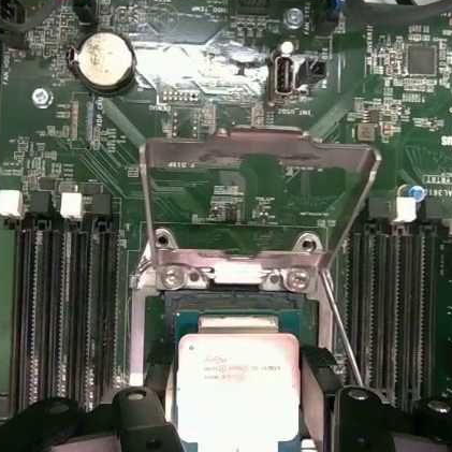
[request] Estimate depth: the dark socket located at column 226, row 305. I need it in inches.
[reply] 6.1 inches.
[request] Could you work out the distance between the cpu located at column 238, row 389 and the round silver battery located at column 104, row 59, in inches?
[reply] It comes to 5.0 inches.
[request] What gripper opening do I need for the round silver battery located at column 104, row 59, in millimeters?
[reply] 24 millimeters wide.
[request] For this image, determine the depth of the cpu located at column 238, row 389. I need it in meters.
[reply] Maybe 0.149 meters.
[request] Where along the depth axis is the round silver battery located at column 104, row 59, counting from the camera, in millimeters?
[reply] Looks like 155 millimeters.
